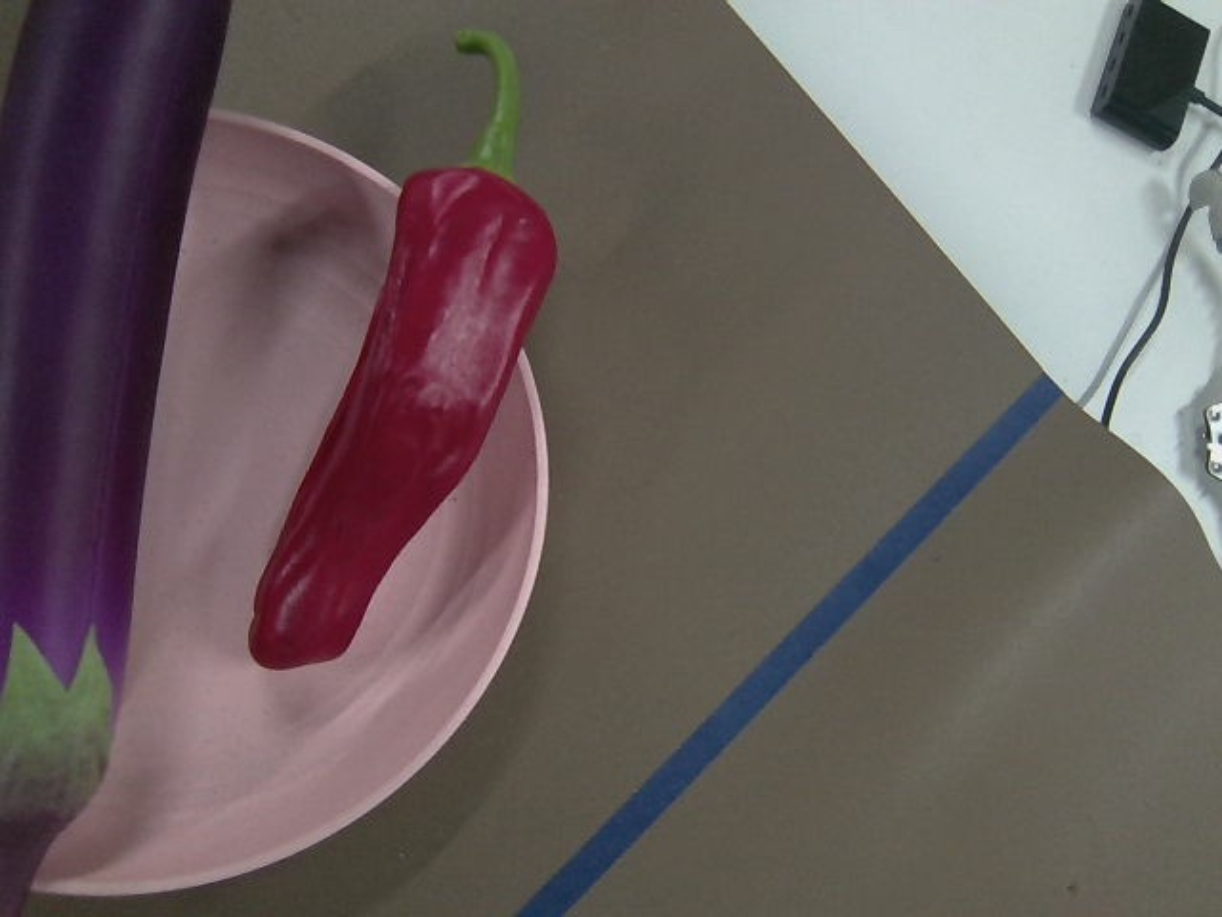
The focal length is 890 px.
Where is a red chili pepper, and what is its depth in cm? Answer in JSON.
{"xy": [413, 421], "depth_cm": 21.2}
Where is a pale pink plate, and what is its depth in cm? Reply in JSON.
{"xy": [230, 763], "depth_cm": 24.0}
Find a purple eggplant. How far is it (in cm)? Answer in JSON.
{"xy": [96, 344], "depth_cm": 20.0}
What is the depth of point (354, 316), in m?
0.261
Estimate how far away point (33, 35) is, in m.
0.192
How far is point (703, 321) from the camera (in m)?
0.288
